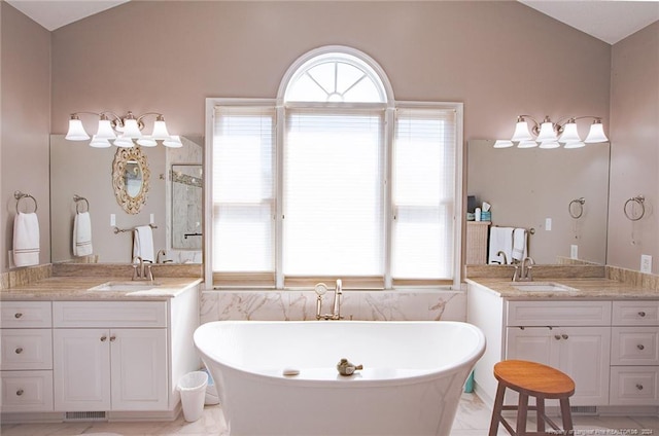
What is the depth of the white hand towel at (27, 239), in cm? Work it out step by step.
Endpoints: (26, 213), (26, 266)
Real size ≈ 34.7 cm
Apparent size = 266 − 213 = 53 px
Focal length ≈ 390 px
Distance = focal length × real size ÷ apparent size = 390 × 34.7 ÷ 53 = 255.3 cm
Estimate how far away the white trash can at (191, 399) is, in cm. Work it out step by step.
Endpoints: (195, 370), (187, 422)
Real size ≈ 32.9 cm
Apparent size = √((195 − 187)² + (422 − 370)²) = 53 px
Distance = focal length × real size ÷ apparent size = 390 × 32.9 ÷ 53 = 242.1 cm
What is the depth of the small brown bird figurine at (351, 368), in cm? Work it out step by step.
Endpoints: (336, 367), (363, 367)
Real size ≈ 13.3 cm
Apparent size = 363 − 336 = 27 px
Distance = focal length × real size ÷ apparent size = 390 × 13.3 ÷ 27 = 192.1 cm
